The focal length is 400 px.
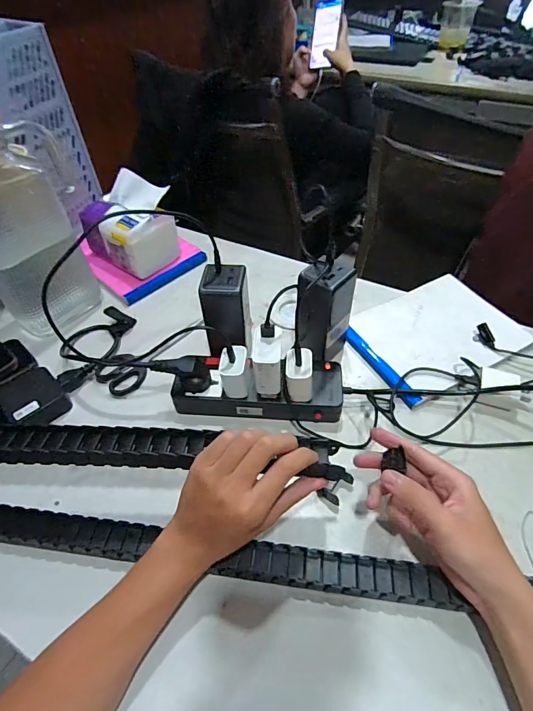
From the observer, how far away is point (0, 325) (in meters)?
0.61

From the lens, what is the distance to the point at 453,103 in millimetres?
1314

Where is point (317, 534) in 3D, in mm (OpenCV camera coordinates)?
(49, 173, 383)

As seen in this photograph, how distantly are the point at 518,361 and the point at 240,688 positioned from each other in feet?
1.57

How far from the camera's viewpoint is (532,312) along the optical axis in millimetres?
705

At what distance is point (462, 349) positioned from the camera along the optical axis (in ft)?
1.74

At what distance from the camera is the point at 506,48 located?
4.731ft

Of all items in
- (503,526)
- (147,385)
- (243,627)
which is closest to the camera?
(243,627)

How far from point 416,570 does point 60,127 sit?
0.81m

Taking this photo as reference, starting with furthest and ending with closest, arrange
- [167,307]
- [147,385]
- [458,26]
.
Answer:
[458,26] > [167,307] > [147,385]

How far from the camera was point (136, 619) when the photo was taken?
29.3 centimetres

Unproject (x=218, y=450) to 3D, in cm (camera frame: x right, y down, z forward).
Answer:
(-3.7, 7.3, 30.5)

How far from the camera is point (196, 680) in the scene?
313 millimetres

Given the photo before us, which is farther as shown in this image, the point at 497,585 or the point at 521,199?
the point at 521,199

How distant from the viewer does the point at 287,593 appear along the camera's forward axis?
0.36m

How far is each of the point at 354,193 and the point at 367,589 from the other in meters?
0.94

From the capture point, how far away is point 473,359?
513mm

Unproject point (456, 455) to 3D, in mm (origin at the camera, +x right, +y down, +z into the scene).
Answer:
(208, 109, 435)

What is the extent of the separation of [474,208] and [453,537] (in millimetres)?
638

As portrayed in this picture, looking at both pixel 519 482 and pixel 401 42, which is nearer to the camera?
pixel 519 482

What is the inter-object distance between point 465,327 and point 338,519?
33.4cm

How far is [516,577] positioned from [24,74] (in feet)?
2.79

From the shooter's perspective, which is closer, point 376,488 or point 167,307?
point 376,488
